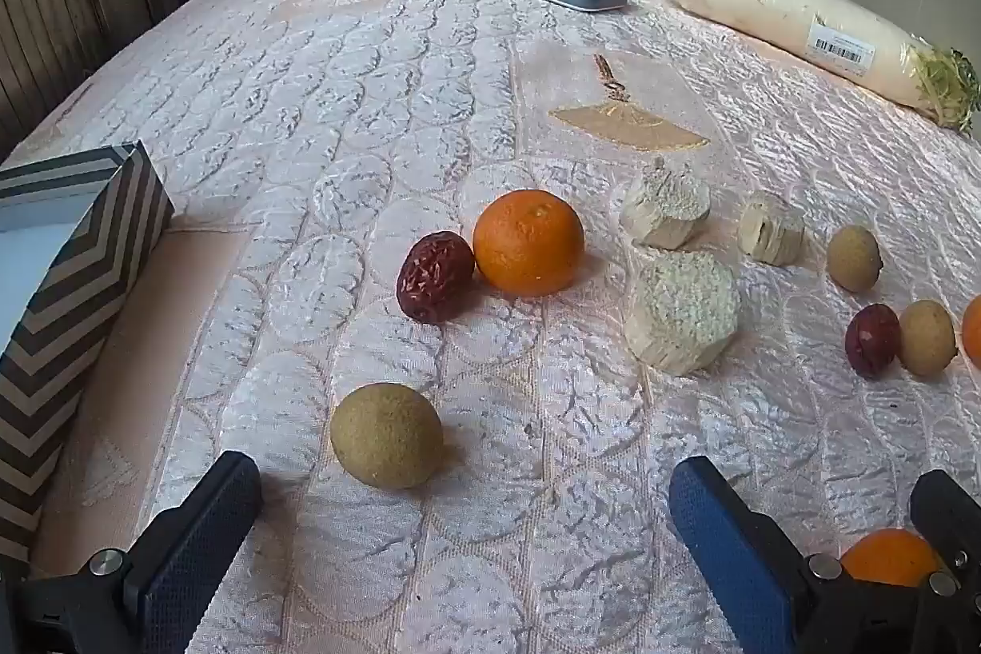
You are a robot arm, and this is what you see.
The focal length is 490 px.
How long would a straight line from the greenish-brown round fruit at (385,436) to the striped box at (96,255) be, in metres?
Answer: Just about 0.115 m.
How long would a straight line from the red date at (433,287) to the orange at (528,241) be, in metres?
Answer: Just about 0.028 m.
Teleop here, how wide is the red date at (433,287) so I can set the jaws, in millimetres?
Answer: The red date at (433,287): about 19 mm.
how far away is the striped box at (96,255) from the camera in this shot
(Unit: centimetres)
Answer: About 12.5 cm from the camera.
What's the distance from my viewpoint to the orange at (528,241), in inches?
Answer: Its depth is about 5.1 in.
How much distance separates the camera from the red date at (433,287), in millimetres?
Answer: 132 mm or so.
